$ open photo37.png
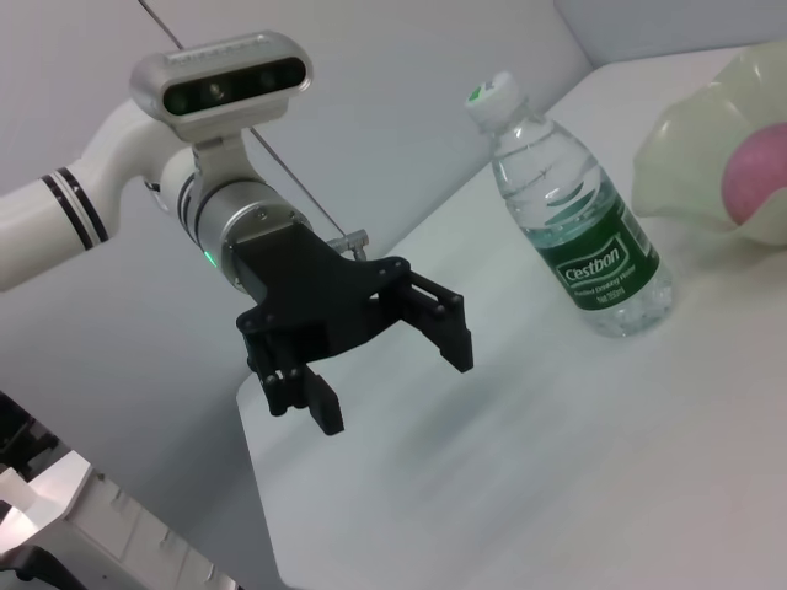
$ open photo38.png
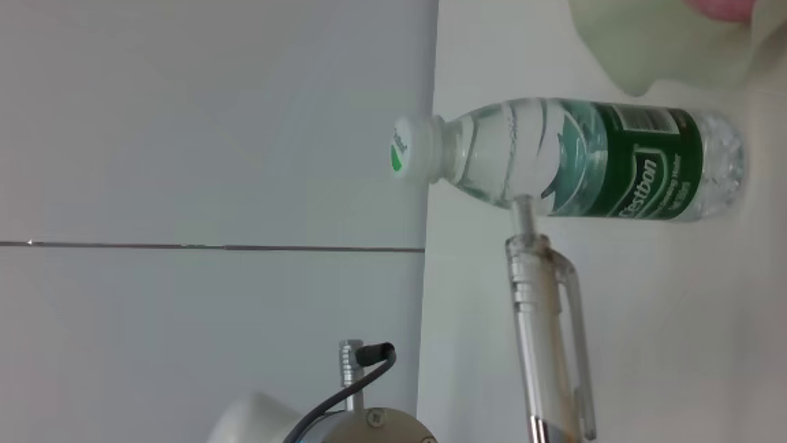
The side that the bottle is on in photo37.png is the right.
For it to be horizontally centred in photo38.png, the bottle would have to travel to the left.
